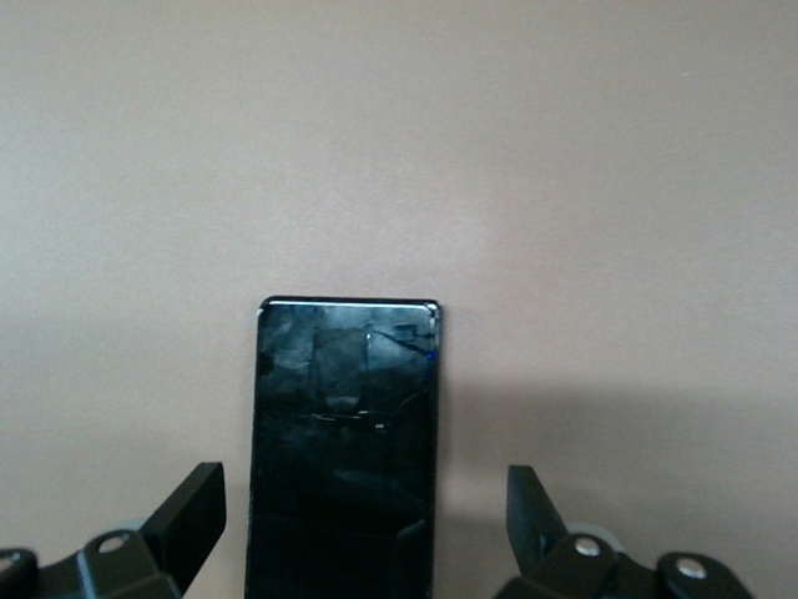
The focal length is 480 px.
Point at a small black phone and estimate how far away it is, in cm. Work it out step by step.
Pixel: (344, 427)
Edge pixels: (252, 446), (436, 452)
Size in the image = sqrt((436 - 252)^2 + (452 - 446)^2) = 184 px
Physical size: about 7.1 cm
Distance = focal length * physical size / size in the image = 480 * 7.1 / 184 = 18.5 cm
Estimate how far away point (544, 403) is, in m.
0.19
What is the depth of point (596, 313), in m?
0.19
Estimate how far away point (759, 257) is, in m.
0.18
